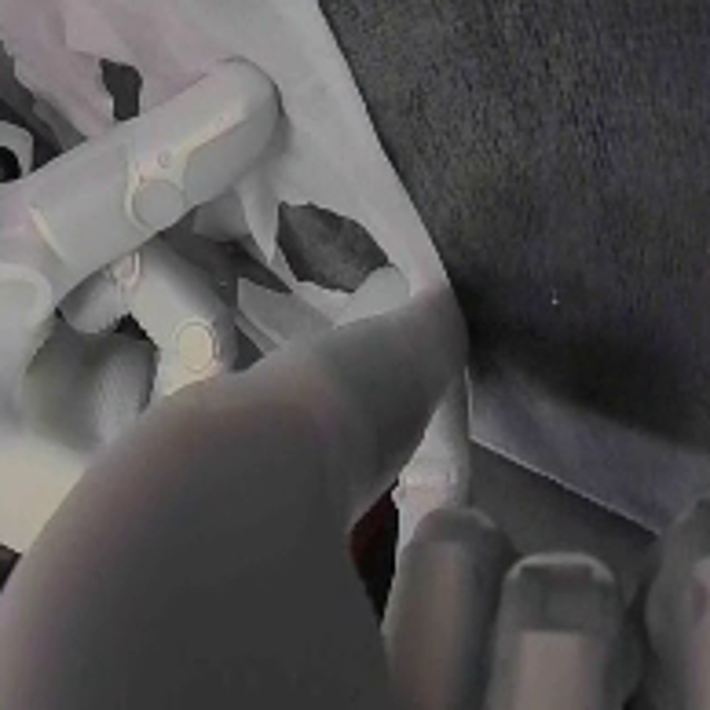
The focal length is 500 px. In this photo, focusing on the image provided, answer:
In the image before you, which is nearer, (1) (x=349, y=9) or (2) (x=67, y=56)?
(1) (x=349, y=9)

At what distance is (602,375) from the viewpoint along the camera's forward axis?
103mm

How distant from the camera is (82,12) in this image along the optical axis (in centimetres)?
11.6

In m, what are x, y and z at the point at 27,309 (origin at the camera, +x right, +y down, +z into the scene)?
(-0.082, -0.013, 0.112)

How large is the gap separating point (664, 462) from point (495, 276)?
5.5 cm

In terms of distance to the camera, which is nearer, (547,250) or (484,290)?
(547,250)

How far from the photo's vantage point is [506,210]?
3.48 inches

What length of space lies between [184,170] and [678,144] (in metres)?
0.092

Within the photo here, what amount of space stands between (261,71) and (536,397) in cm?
9.4

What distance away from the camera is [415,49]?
0.246 ft

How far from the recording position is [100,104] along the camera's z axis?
15.9 centimetres

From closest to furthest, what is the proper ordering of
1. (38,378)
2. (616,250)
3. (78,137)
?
(616,250) → (38,378) → (78,137)

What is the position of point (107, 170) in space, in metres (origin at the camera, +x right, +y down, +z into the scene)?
(-0.054, -0.036, 0.104)

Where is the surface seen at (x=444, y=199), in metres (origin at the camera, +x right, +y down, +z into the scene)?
(0.017, -0.025, 0.097)

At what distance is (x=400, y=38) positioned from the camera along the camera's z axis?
7.5 centimetres

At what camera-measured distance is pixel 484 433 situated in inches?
7.01

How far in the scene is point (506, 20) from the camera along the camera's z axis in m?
0.061

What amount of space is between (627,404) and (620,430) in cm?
1.1

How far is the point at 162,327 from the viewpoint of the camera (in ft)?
0.474

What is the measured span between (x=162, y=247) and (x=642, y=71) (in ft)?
0.432

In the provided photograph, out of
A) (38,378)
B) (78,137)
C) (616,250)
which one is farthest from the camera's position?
(78,137)

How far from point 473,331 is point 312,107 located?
2.39 inches
